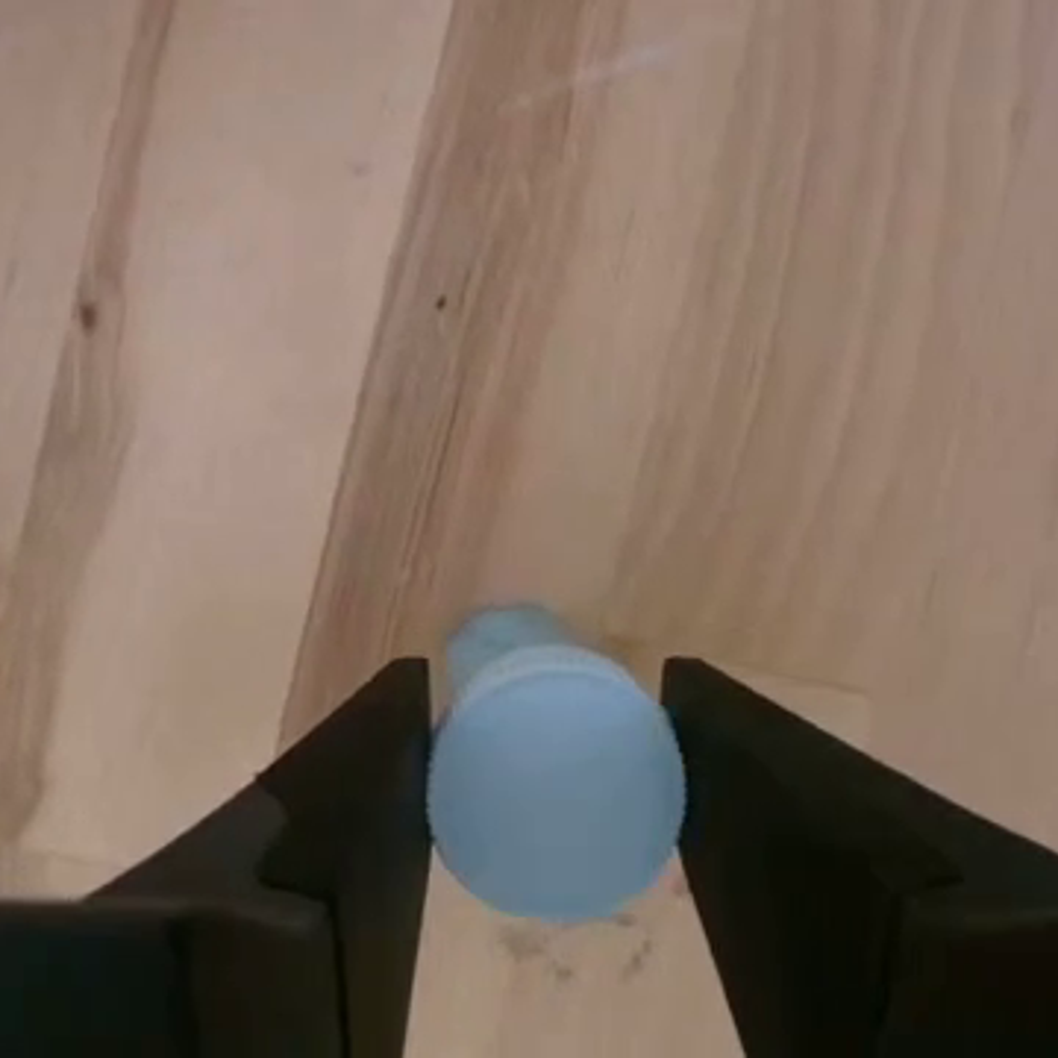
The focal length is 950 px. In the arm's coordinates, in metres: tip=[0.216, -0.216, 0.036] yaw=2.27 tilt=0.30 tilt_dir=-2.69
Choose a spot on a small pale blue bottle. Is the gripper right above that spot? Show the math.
Small pale blue bottle: pixel (556, 792)
Where the gripper would land: (541, 703)
Error right in the image ≈ -0.001 m
Error up in the image ≈ -0.007 m
Image right, in the arm's axes = (cos(yaw), sin(yaw)) = (cos(2.27), sin(2.27)) = (-0.644, 0.765)
Image up, in the arm's axes = (-sin(yaw), cos(yaw)) = (-0.765, -0.644)
Move = error right × image right + error up × image up = -0.001 × (-0.644, 0.765) + (-0.007) × (-0.765, -0.644) = (0.006, 0.004) m
Goal = tip + move = (0.216, -0.216) + (0.006, 0.004) = (0.222, -0.212) m
Distance to move = √(0.006² + 0.004²) = 0.007 m
Lined up (within 0.02 m)? 0.007 < 0.02, so yes
